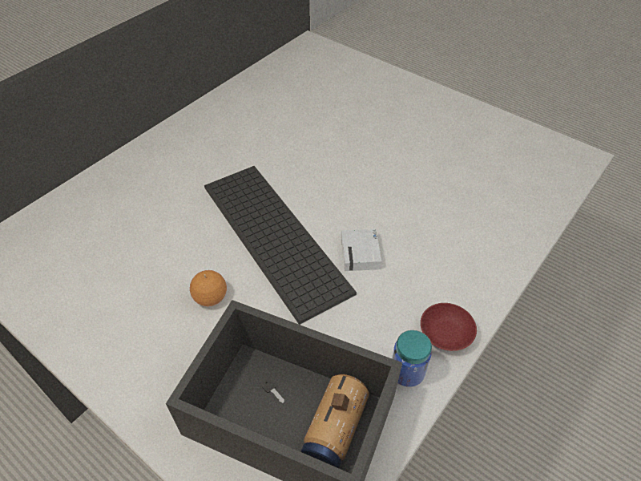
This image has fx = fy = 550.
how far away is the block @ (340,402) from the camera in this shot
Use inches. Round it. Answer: 33 inches.
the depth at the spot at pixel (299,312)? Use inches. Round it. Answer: 40 inches.
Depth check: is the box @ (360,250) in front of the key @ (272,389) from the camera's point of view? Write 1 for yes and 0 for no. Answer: 0
